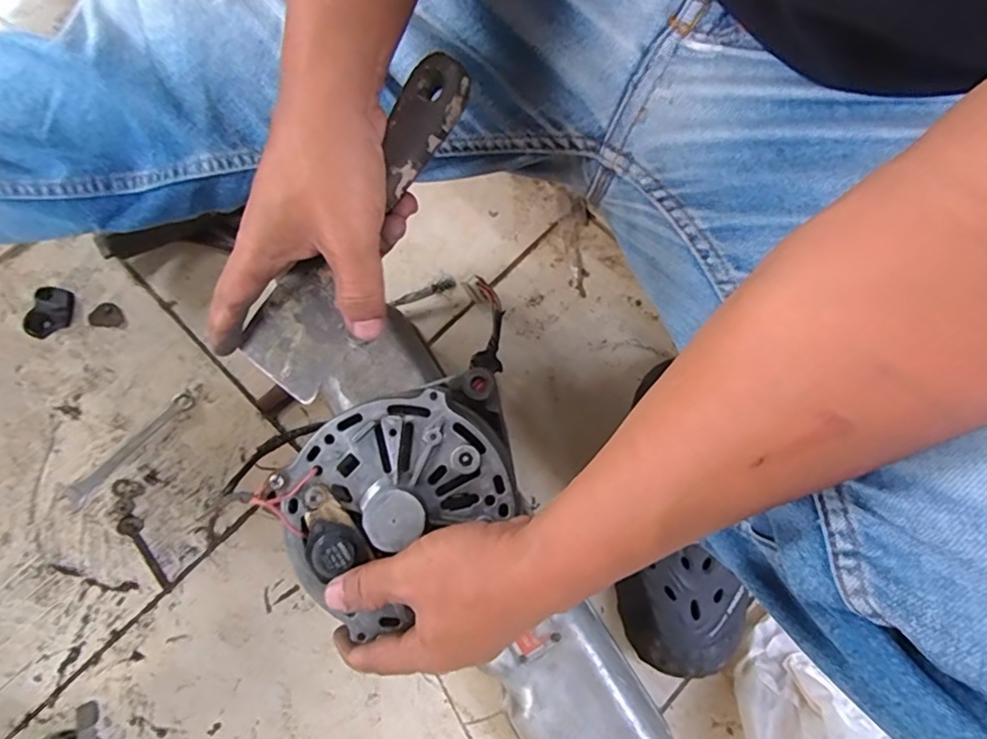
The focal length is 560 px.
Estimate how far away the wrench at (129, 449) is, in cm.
56.1
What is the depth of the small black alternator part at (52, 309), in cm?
59.2
